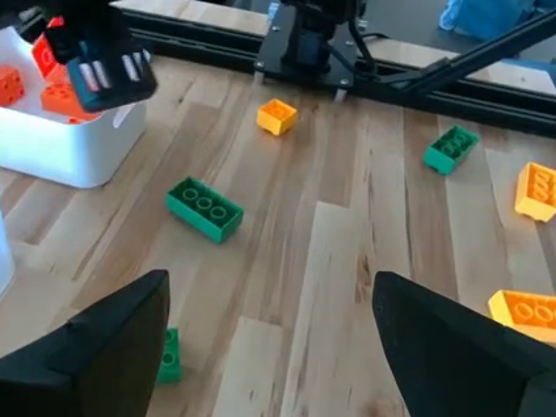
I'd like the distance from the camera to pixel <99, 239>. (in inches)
roughly 13.8 in
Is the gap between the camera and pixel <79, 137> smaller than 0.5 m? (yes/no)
yes
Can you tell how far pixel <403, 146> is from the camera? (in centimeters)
roughly 49.9 cm
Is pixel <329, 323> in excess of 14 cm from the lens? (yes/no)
yes
